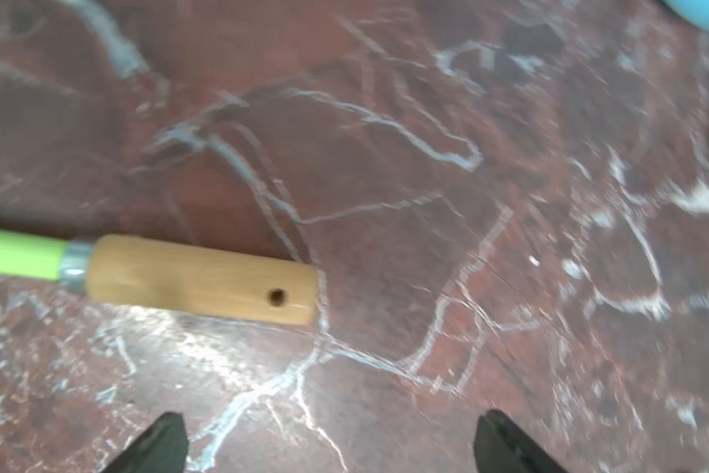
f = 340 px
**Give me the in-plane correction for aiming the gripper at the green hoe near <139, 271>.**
left by 0.065 meters, up by 0.024 meters

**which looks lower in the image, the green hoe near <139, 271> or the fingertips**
the fingertips

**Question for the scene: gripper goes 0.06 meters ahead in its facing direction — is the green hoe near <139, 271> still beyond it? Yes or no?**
no

